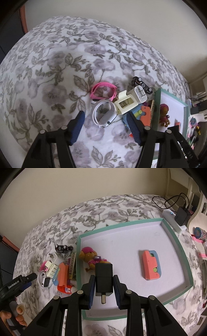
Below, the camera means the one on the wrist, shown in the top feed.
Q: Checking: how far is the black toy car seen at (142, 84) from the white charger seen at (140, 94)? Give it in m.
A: 0.041 m
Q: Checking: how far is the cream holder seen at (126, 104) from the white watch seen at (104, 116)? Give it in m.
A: 0.055 m
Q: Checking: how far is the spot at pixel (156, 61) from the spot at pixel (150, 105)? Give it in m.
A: 0.249 m
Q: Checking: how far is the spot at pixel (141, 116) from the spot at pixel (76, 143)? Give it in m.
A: 0.167 m
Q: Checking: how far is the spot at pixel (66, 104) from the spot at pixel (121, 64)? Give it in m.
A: 0.201 m
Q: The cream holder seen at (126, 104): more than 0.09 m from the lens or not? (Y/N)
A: Y
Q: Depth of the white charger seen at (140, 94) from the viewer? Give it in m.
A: 0.177 m
